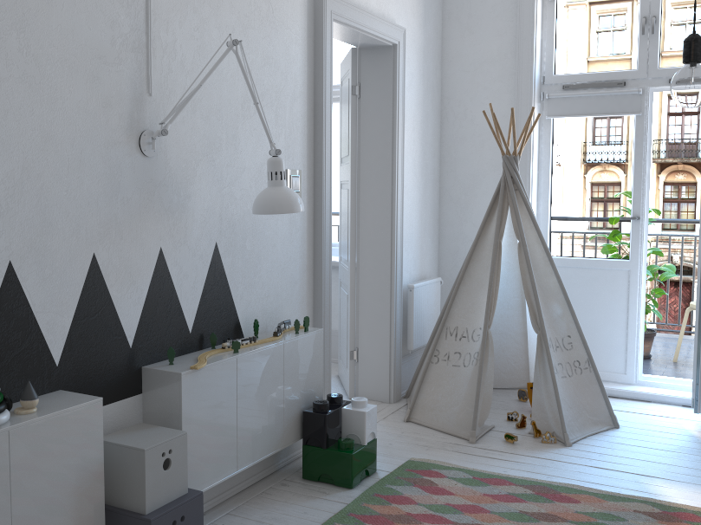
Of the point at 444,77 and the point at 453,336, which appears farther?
the point at 444,77

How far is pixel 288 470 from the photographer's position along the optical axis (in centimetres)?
341

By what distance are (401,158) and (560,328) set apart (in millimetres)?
1296

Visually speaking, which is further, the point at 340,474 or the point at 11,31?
the point at 340,474

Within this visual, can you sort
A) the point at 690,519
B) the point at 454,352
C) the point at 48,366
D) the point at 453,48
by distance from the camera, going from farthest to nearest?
the point at 453,48, the point at 454,352, the point at 690,519, the point at 48,366

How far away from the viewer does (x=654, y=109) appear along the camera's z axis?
82.5 feet

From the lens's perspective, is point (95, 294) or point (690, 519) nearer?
point (95, 294)

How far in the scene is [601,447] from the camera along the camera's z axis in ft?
12.4

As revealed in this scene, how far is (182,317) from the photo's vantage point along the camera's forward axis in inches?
112

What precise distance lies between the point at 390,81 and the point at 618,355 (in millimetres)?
2200

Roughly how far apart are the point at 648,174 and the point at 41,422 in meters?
3.83

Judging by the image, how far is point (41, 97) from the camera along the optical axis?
223cm

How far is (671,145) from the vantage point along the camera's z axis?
2515cm

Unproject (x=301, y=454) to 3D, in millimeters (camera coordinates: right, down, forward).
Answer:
(-230, 894, 3586)

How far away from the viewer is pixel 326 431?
324cm

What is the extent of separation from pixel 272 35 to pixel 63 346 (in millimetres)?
1638

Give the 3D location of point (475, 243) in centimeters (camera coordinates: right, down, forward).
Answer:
(68, -11, 422)

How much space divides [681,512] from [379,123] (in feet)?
8.23

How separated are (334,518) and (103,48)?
1.86 metres

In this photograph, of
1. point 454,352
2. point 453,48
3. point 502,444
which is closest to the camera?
point 502,444

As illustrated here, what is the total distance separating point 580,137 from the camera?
481 cm

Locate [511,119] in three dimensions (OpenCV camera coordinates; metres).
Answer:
(0.91, -0.81, 4.33)

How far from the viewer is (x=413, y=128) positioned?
469 cm
